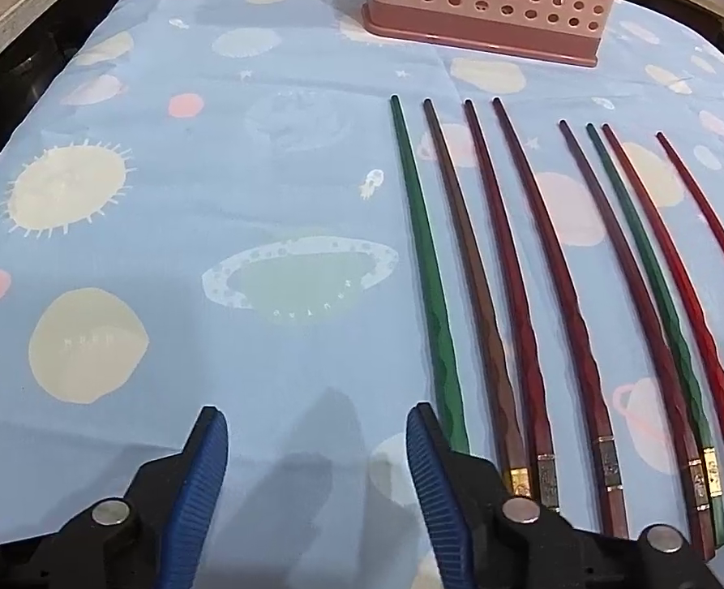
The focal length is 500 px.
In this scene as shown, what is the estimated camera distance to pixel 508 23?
301 mm

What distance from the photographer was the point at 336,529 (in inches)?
5.32

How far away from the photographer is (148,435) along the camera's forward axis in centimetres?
14.4

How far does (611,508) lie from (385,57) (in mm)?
274

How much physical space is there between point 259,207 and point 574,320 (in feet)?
0.447

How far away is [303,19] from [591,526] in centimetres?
34.3

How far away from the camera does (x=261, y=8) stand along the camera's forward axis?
324mm

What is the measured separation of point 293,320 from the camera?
175 millimetres

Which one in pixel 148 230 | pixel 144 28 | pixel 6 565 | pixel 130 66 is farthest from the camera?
pixel 144 28

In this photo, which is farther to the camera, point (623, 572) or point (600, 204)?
point (600, 204)

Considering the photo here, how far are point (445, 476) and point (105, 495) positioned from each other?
0.105 meters

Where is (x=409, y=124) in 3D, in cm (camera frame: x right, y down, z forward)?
(2.6, -8.8, 24.9)

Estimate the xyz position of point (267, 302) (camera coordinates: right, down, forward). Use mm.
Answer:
(-34, 3, 177)

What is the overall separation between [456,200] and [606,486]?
0.134 meters

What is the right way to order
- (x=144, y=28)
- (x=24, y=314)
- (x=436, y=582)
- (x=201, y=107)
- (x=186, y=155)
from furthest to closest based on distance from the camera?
(x=144, y=28), (x=201, y=107), (x=186, y=155), (x=24, y=314), (x=436, y=582)

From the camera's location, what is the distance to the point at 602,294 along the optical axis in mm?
197

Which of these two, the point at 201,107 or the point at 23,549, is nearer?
the point at 23,549

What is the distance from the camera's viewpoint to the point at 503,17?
0.298 m

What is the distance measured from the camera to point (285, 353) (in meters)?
0.167

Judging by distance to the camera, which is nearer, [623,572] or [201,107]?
[623,572]

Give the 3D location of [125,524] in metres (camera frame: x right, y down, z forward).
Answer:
(-0.038, 0.038, 0.068)

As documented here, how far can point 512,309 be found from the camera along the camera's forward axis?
0.187 m

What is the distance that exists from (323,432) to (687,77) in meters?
0.455
